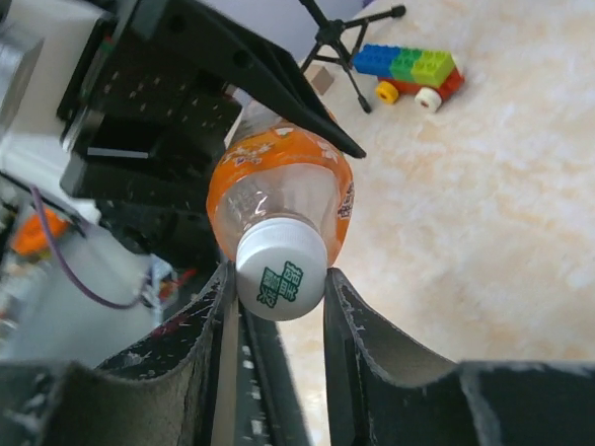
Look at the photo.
**Question:** Are you pointing at the orange bottle closely enough that the miss is under 2 cm? Write 1 for yes and 0 for no.
**Answer:** 1

**Question:** how far away is the orange bottle from the camera in this shot
Answer in a sentence.
**Answer:** The image puts the orange bottle at a depth of 16 cm.

**Question:** At what distance from the camera does the white cap appear? Answer in a sentence.
**Answer:** The range from the camera to the white cap is 13 cm.

